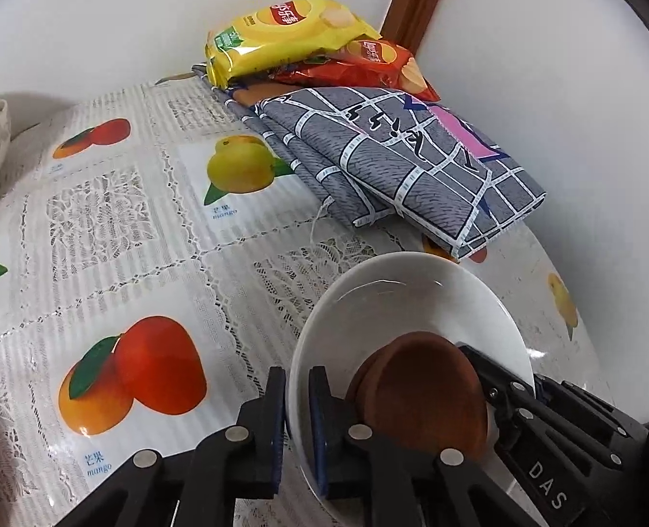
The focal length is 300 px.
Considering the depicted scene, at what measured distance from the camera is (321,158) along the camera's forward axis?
200 mm

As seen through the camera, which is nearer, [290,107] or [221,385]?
[221,385]

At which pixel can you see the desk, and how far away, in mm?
(132, 235), 160 mm

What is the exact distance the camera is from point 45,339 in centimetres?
10.8

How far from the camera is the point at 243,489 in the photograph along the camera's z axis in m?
0.057

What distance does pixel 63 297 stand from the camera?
124 millimetres

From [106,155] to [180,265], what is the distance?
5.63 inches

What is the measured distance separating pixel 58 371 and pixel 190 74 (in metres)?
0.375

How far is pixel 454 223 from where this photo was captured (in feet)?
0.501

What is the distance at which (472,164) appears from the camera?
0.267 m

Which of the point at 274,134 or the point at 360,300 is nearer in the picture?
the point at 360,300

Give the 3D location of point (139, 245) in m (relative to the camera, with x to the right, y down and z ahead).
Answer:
(-0.113, -0.014, 0.158)

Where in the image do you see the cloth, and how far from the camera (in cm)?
[398,166], 17.0 cm

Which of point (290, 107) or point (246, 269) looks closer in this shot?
point (246, 269)

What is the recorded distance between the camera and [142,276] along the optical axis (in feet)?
0.485

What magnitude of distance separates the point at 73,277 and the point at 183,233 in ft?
0.255

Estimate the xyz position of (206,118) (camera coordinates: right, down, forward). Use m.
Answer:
(-0.109, -0.145, 0.248)

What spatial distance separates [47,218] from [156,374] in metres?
0.153

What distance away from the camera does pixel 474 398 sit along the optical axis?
116mm
